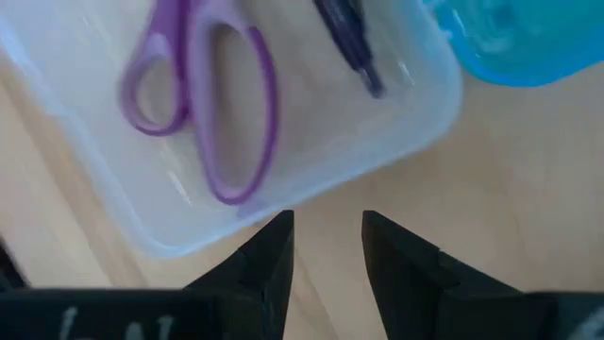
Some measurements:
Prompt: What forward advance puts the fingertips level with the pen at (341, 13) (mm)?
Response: 31 mm

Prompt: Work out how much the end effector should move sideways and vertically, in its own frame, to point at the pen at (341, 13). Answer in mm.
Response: right by 5 mm; up by 70 mm

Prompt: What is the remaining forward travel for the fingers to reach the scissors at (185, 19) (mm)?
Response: 41 mm

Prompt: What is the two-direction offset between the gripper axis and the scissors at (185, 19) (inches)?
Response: left by 2.2 in; up by 2.7 in

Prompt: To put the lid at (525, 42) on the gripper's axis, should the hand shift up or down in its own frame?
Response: up

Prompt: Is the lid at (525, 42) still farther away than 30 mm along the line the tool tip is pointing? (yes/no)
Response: no

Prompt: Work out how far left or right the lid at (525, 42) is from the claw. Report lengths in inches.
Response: right by 2.7 in

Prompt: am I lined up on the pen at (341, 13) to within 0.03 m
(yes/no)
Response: no

